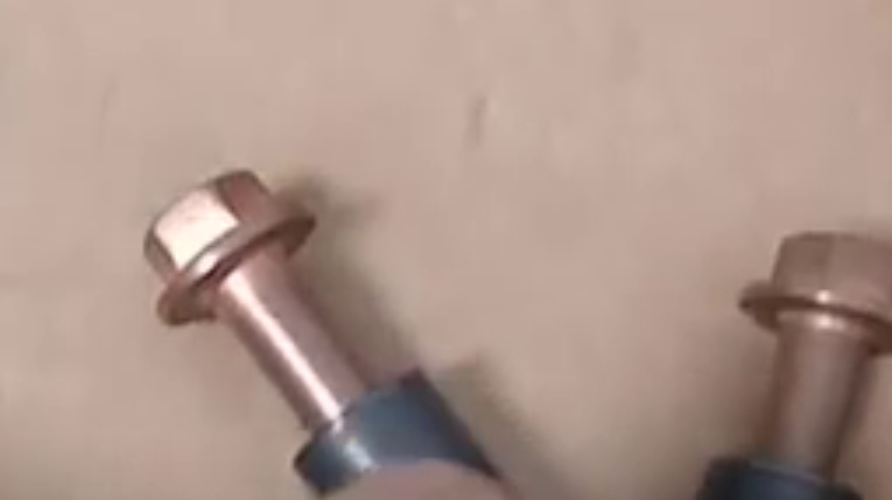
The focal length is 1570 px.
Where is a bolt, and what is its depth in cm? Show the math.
Pixel: (830, 302)
Edges: (824, 231), (840, 450)
Size in the image = sqrt((840 - 824)^2 + (450 - 231)^2) = 220 px
Actual size: about 2.5 cm
Depth = focal length * actual size / size in the image = 1570 * 2.5 / 220 = 17.8 cm
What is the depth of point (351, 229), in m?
0.187
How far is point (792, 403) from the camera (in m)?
0.176
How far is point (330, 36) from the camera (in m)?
0.192
